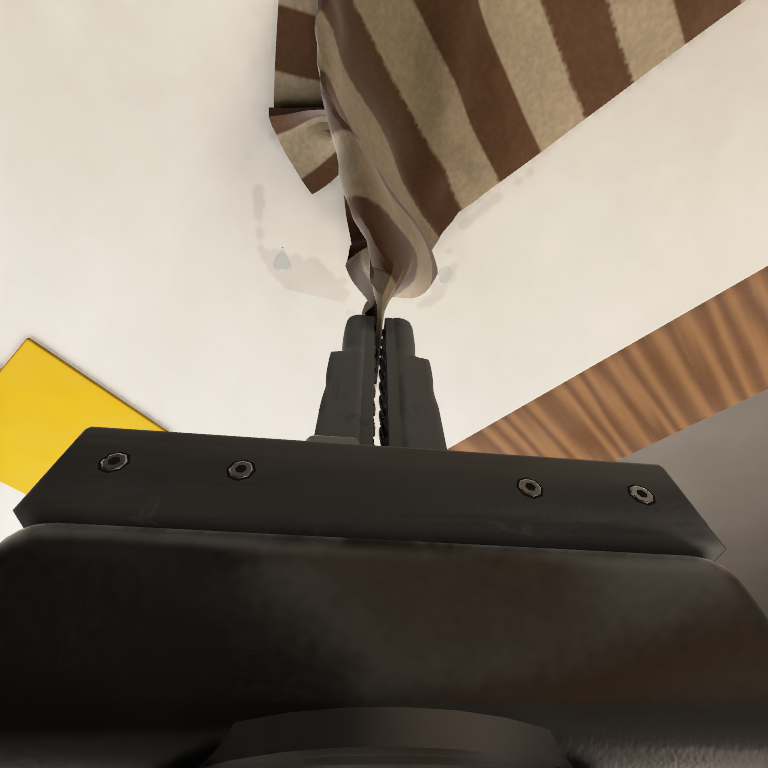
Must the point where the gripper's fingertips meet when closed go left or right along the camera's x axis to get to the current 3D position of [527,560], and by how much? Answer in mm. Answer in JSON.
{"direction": "right", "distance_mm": 24}

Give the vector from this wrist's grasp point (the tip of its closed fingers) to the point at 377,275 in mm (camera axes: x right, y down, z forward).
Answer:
(0, -21, -17)

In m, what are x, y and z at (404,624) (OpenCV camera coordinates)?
(0.003, 0.030, 0.051)

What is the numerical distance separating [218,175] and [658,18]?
9.08 inches

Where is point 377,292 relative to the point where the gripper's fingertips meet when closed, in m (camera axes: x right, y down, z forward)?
(0.000, -0.014, -0.020)

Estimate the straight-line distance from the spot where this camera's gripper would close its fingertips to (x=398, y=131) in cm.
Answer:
11.8

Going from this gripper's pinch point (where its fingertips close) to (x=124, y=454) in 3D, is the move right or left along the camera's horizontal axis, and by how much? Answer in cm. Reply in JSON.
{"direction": "left", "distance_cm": 4.2}

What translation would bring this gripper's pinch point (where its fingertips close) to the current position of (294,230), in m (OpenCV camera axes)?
(-0.051, -0.074, 0.085)

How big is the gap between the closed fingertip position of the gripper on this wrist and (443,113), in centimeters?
13.0

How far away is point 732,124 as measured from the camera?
219 millimetres

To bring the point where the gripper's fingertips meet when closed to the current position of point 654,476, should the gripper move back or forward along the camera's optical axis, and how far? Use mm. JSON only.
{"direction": "back", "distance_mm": 84}

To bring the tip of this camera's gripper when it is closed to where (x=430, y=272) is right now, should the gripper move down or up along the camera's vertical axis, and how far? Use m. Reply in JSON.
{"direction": "up", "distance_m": 0.034}

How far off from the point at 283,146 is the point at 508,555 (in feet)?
0.758

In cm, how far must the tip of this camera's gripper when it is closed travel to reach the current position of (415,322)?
12.4

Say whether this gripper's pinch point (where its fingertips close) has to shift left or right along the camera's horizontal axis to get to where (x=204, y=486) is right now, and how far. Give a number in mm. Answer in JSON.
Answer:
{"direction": "left", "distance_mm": 26}

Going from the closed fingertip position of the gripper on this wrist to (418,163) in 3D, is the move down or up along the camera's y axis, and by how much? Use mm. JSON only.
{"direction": "up", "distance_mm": 99}

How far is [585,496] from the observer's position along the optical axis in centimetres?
7.3

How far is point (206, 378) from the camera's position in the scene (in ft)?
1.005

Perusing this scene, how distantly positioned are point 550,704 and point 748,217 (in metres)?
0.312

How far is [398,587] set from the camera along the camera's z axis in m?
0.055
